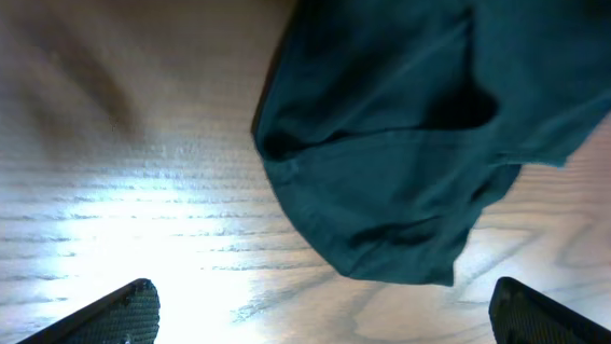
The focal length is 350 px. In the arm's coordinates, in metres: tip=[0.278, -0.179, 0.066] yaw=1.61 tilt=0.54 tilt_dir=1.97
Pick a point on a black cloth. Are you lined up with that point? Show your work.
Black cloth: pixel (448, 79)
Where the gripper would land: (235, 206)
Gap right in the image ≈ 0.123 m
Gap up in the image ≈ 0.056 m
Image right, in the arm's axes = (cos(yaw), sin(yaw)) = (cos(1.61), sin(1.61)) = (-0.039, 0.999)
Image up, in the arm's axes = (-sin(yaw), cos(yaw)) = (-0.999, -0.039)
Move = gap right · image right + gap up · image up = 0.123 · (-0.039, 0.999) + 0.056 · (-0.999, -0.039) = (-0.061, 0.121) m
Target = tip + move = (0.278, -0.179) + (-0.061, 0.121) = (0.217, -0.058) m
Length of the move = √((-0.061)² + 0.121²) = 0.136 m
Lined up (within 0.02 m)? 0.136 ≥ 0.02, so no
